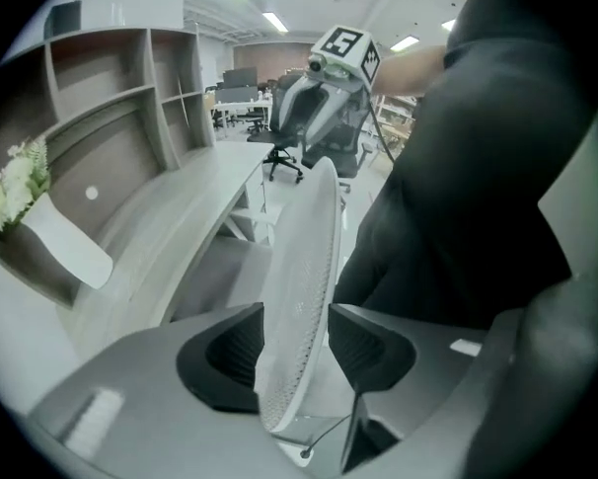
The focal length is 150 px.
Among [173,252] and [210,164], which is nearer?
[173,252]

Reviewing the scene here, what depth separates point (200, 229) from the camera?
0.317m

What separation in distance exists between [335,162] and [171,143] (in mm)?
1208

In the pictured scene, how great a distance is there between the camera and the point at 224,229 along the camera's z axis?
0.732 meters

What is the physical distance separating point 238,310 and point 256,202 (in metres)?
0.727

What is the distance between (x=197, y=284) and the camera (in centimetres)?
54.9

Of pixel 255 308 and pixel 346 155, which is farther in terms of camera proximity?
pixel 346 155

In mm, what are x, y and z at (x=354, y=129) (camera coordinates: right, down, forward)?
(568, -1096, 1236)

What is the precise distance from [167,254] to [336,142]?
1635 millimetres

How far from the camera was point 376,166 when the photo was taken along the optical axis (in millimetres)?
2375

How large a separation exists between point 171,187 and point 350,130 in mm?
1580

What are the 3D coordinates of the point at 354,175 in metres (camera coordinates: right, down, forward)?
(0.502, -0.571, 1.222)

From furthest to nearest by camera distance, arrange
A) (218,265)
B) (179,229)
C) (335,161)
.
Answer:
(335,161) → (218,265) → (179,229)

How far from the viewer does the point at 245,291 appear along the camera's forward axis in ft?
1.796

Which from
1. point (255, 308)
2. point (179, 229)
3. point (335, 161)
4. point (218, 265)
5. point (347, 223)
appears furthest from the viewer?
point (347, 223)

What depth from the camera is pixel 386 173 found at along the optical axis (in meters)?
2.255

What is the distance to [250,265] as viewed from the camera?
617 millimetres

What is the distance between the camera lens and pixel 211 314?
0.211ft

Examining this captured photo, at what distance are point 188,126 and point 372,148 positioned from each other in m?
1.359

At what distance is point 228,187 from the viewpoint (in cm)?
42.4

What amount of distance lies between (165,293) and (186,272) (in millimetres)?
60

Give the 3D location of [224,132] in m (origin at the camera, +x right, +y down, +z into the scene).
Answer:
(-1.757, -2.521, 2.813)

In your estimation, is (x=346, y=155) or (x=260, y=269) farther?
(x=346, y=155)
